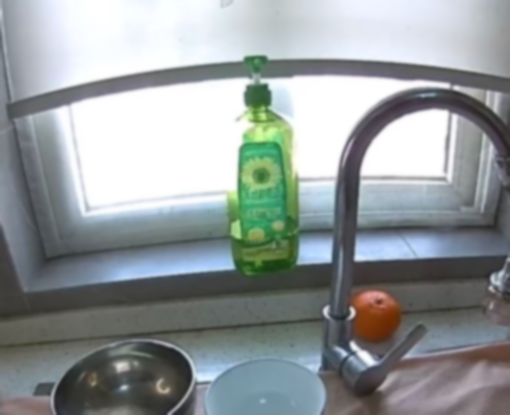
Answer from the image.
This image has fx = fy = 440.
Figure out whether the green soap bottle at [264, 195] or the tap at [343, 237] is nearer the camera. the tap
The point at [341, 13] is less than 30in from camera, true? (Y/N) Y
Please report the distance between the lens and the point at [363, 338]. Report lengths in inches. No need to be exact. 22in
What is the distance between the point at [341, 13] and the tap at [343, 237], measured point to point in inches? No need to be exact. 13in
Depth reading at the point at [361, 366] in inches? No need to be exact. 16in
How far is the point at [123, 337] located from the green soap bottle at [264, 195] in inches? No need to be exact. 12in
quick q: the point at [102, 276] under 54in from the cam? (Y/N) Y
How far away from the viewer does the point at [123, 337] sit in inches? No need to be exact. 24in
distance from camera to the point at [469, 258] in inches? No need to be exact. 24in
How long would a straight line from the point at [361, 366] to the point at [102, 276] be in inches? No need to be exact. 16in
